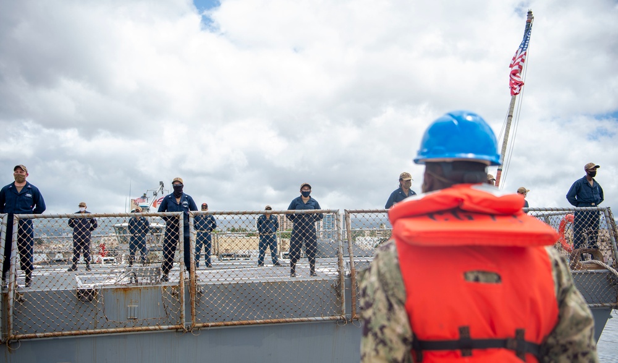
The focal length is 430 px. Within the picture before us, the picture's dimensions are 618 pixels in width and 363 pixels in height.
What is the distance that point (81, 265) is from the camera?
39.5 feet

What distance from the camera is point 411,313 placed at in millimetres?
1583

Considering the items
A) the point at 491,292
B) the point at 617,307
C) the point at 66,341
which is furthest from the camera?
the point at 617,307

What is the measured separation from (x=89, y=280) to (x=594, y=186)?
34.0 feet

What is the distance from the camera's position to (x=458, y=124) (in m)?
1.79

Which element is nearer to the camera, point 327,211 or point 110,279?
point 327,211

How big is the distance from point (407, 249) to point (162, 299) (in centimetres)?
500

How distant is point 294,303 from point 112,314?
2.47 meters

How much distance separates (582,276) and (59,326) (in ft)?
25.2

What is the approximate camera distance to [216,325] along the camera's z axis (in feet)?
19.1

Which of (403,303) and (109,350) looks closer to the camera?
(403,303)

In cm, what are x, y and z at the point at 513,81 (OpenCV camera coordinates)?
(763, -373, 1597)

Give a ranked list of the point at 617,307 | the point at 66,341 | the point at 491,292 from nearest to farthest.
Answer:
the point at 491,292
the point at 66,341
the point at 617,307

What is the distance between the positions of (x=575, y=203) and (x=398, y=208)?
30.5 ft

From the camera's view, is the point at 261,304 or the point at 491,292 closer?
the point at 491,292

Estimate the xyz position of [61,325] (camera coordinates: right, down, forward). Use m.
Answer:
(-3.26, 1.90, 5.65)

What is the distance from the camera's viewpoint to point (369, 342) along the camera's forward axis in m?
1.64

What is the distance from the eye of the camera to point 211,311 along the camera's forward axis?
589 cm

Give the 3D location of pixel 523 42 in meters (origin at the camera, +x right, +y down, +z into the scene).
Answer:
(8.04, -5.22, 16.09)

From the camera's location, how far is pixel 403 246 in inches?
63.6

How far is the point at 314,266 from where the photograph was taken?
6949 mm

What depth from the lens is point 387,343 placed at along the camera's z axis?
1.59 meters

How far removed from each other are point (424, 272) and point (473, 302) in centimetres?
20
